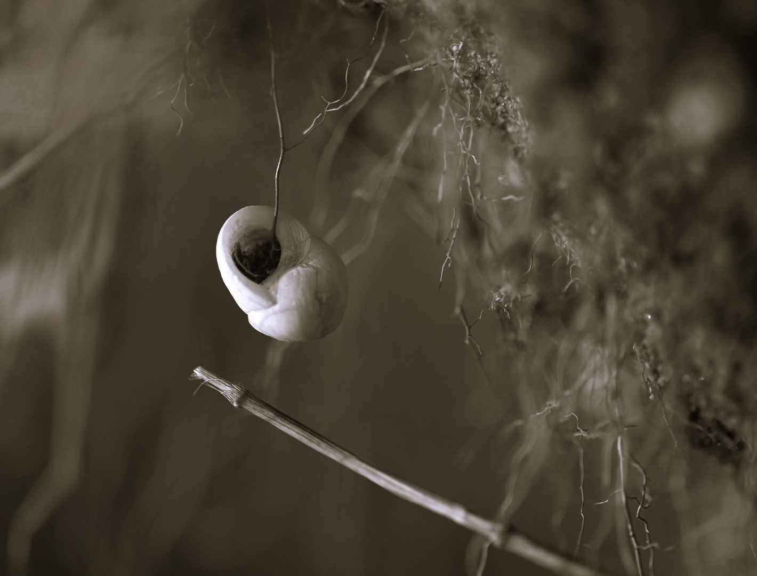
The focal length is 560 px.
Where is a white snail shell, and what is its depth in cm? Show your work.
Pixel: (291, 280)
Edge pixels: (229, 216), (332, 330)
Size in pixels = sqrt((332 - 229)^2 + (330 - 216)^2) = 154 px
Real size: about 1.9 cm
Depth = focal length * real size / size in pixels = 560 * 1.9 / 154 = 6.9 cm
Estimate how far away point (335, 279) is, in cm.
7.1
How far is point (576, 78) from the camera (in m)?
0.055
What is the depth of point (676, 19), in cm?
4.9
